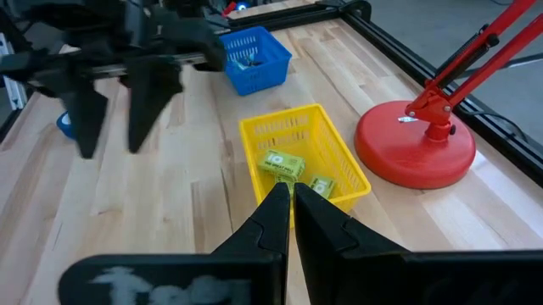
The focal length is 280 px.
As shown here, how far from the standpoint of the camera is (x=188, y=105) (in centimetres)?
48.3

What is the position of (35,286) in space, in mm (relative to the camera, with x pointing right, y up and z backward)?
(-246, -142, -286)

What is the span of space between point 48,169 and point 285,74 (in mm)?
400

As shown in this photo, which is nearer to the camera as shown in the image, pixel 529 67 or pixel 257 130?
pixel 257 130

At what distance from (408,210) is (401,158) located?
61 millimetres

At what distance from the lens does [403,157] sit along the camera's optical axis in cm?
32.9

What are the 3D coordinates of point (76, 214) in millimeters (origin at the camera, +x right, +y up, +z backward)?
(-244, -79, -345)

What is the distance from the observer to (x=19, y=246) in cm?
32.1

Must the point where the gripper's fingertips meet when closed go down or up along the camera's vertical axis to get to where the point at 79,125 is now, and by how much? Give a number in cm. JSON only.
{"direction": "up", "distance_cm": 4.1}

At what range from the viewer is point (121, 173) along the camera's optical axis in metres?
0.388

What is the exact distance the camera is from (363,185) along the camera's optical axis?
27.2 centimetres

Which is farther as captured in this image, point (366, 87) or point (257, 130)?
point (366, 87)

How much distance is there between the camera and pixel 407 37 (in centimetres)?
210.3

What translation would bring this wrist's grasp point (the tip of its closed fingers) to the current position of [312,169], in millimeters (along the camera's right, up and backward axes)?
(46, -5, -251)

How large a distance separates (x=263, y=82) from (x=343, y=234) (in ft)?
1.431

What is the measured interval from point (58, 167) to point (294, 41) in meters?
0.502

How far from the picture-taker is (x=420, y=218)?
0.302 meters

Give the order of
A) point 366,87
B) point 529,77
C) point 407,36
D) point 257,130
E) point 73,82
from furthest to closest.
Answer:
point 407,36
point 529,77
point 366,87
point 257,130
point 73,82

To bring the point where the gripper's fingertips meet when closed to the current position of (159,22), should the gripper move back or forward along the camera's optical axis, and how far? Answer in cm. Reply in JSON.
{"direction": "forward", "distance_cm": 10.9}

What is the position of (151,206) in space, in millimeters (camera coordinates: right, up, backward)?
(-148, -68, -344)

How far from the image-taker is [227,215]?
0.325m

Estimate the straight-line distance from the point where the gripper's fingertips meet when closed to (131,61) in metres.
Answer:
0.190

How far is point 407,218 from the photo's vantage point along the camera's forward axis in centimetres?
30.3

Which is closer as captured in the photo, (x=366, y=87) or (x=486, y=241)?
(x=486, y=241)

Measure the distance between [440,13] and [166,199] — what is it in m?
2.827

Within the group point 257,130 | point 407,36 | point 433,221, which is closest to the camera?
point 433,221
